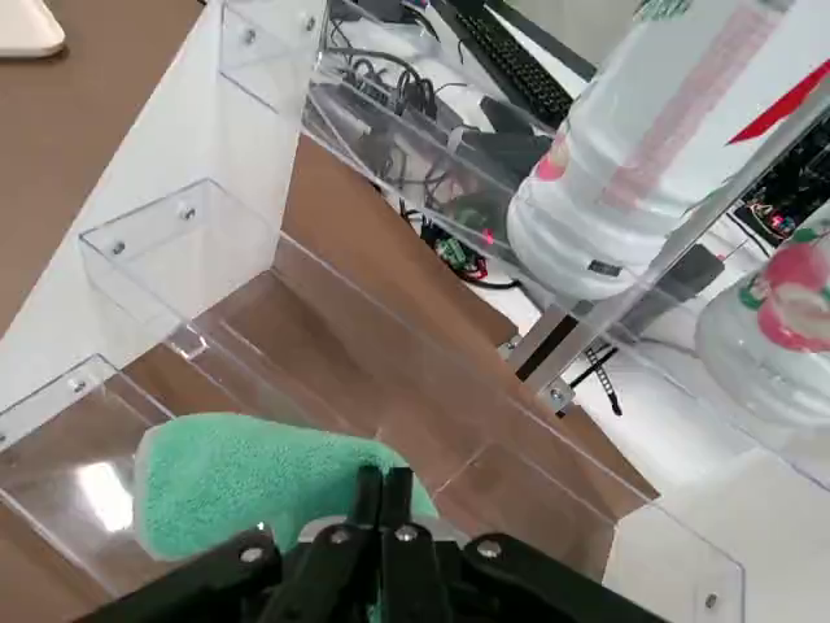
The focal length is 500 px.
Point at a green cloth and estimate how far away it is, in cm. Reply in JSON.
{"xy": [261, 487], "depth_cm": 15.1}
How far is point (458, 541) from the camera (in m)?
0.113
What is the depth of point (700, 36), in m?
0.144
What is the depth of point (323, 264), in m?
0.442
